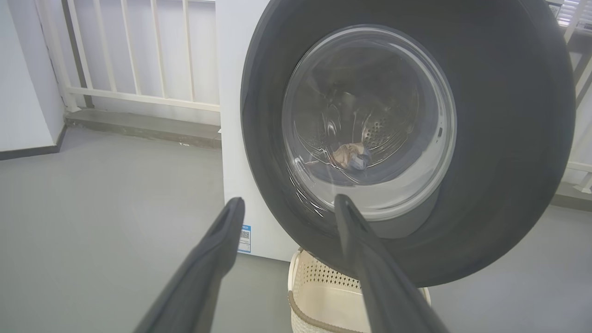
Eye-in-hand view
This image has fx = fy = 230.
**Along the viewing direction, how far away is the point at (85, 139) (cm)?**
135.5 centimeters from the camera.

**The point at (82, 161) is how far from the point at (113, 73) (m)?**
My estimate is 0.579 meters.

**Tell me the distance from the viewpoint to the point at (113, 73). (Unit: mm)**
Roughly 1356 millimeters from the viewpoint.

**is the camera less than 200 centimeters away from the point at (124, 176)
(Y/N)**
Y

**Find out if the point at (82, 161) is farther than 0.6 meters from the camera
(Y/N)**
Y

